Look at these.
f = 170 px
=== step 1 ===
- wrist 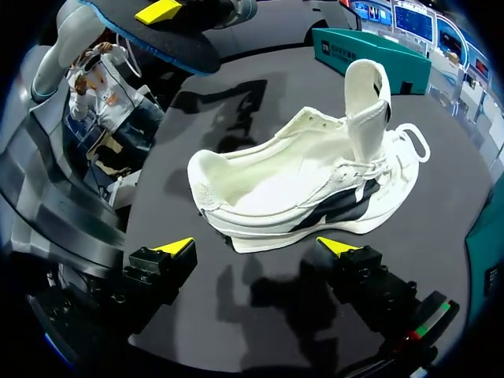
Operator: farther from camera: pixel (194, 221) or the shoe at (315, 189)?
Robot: Pixel (194, 221).
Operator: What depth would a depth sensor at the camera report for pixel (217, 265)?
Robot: That's 0.192 meters.
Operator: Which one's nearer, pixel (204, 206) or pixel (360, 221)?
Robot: Going with pixel (204, 206).
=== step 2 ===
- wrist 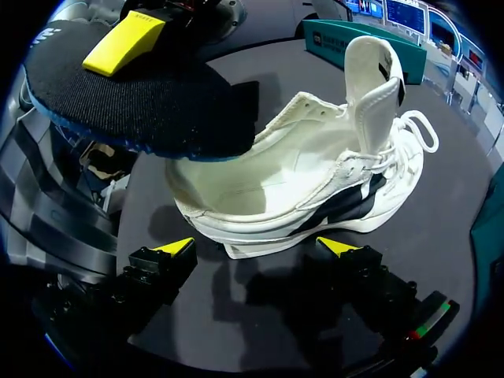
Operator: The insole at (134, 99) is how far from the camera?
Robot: Around 0.044 meters.
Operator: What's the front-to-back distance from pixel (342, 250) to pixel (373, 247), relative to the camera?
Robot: That's about 0.055 meters.
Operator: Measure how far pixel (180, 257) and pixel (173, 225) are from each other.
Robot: About 0.161 meters.
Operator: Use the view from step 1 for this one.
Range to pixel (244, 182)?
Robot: That's 0.177 meters.
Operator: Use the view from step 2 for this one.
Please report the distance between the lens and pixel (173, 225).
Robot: Estimated at 0.221 meters.
